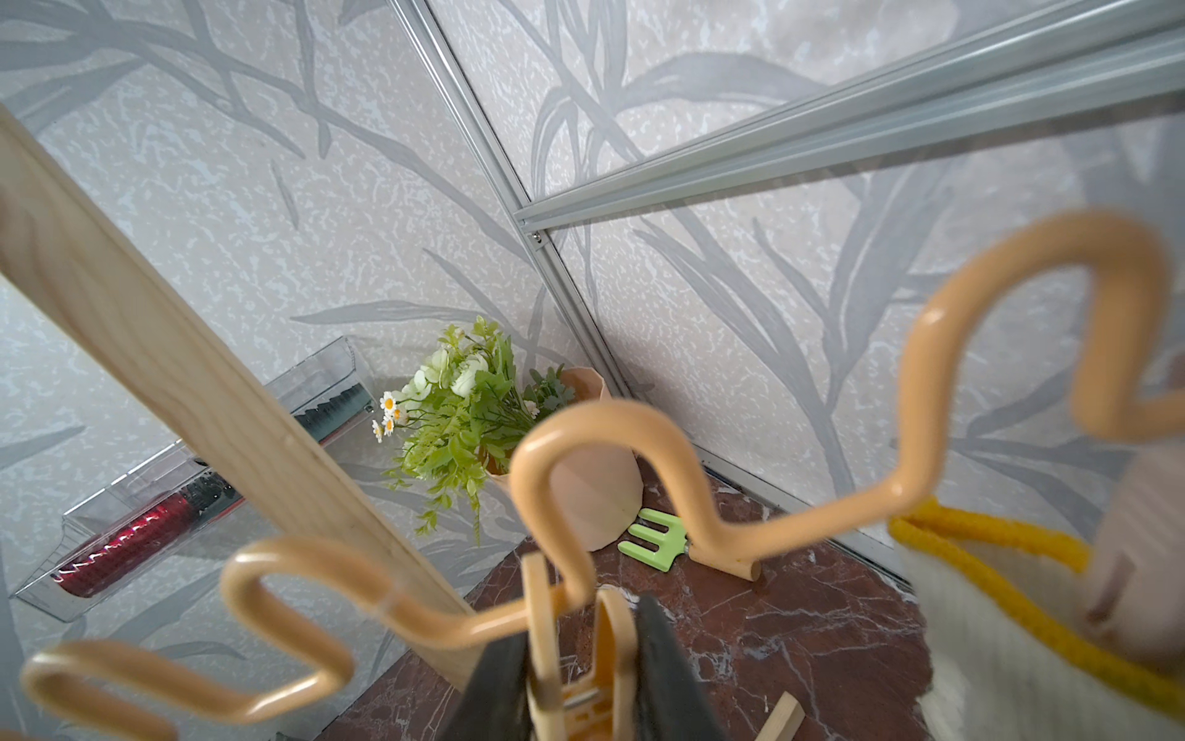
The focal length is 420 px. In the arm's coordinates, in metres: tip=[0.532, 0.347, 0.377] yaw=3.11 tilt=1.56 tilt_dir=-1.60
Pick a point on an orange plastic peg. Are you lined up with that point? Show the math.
Orange plastic peg: pixel (616, 642)
Going straight down, the gripper lands at: (581, 610)
Gap right in the image ≈ 0.011 m
Gap up in the image ≈ -0.014 m
Image right, in the arm's axes = (cos(yaw), sin(yaw)) = (cos(3.11), sin(3.11)) = (-1.000, 0.032)
Image up, in the arm's axes = (-sin(yaw), cos(yaw)) = (-0.032, -1.000)
Move = gap right × image right + gap up × image up = 0.011 × (-1.000, 0.032) + (-0.014) × (-0.032, -1.000) = (-0.011, 0.014) m
New position = tip + move = (0.532, 0.347) + (-0.011, 0.014) = (0.521, 0.361) m
Length of the move = √((-0.011)² + 0.014²) = 0.018 m
Lined up (within 0.02 m)? 0.018 < 0.02, so yes
